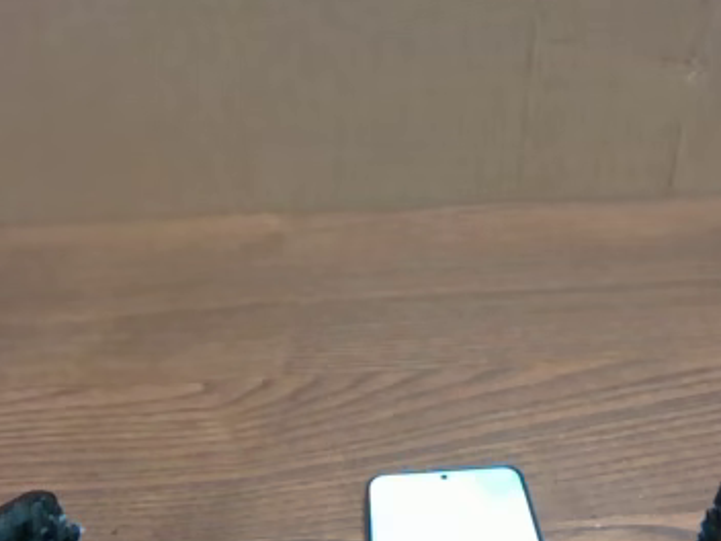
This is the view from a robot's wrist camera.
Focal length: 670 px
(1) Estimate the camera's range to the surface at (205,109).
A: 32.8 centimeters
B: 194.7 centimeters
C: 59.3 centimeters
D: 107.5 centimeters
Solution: C
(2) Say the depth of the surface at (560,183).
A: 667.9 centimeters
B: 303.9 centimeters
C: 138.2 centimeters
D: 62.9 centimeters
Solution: D
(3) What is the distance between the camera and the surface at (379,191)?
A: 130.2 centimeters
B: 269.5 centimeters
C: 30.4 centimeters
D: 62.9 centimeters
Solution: D
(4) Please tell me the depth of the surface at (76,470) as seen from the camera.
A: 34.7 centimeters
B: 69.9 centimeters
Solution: A
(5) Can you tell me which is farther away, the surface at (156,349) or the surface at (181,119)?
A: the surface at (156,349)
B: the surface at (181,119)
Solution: B
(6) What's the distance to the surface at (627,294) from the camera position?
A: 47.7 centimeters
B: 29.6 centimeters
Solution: A
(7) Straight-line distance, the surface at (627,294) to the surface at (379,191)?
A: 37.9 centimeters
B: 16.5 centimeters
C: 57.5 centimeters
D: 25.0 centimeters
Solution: D
